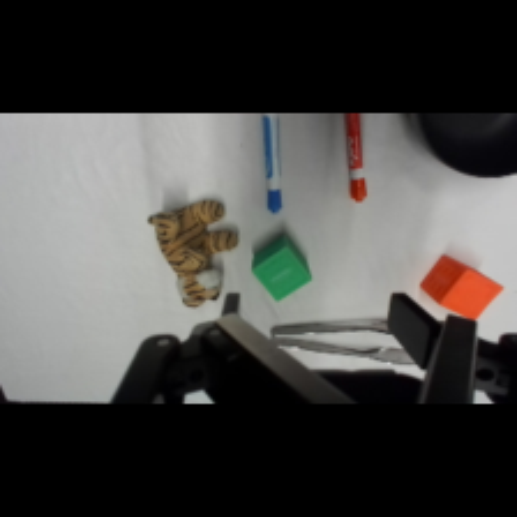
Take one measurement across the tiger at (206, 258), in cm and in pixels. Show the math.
Real span ~ 11.5 cm
Endpoints: (183, 206), (220, 290)
Apparent span = sqrt((220 - 183)**2 + (290 - 206)**2) = 92 px
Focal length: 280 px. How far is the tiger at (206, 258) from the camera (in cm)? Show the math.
Depth = focal length * real span / apparent span = 280 * 11.5 / 92 = 35.0 cm
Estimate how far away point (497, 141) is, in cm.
31.7
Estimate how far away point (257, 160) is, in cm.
34.3
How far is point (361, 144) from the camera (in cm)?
32.2
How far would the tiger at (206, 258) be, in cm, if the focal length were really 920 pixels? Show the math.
Depth = focal length * real span / apparent span = 920 * 11.5 / 92 = 115.0 cm
